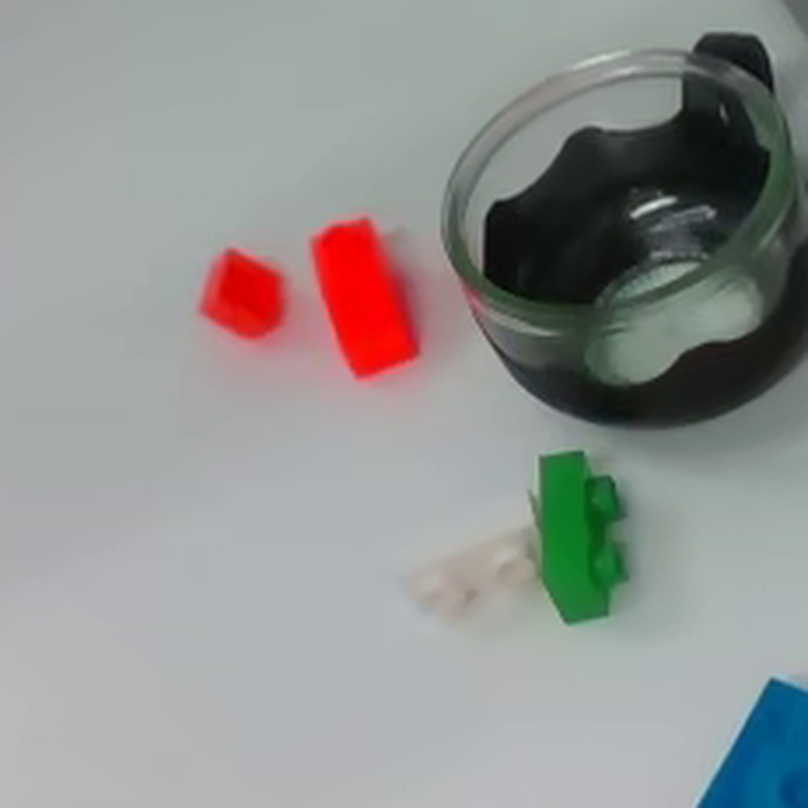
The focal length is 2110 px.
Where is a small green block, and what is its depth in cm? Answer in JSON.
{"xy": [578, 505], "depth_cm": 41.8}
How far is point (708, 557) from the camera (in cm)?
42.0
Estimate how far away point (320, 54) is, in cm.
57.6
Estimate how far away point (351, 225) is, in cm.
49.4
